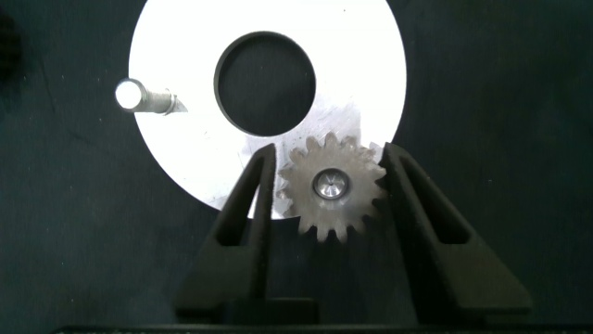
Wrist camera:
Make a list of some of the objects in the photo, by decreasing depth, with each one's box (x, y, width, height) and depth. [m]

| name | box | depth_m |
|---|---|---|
| silver metal disc | [129, 0, 277, 210] | 0.144 |
| metal pin | [115, 78, 61, 35] | 0.126 |
| metal pin | [313, 169, 35, 30] | 0.116 |

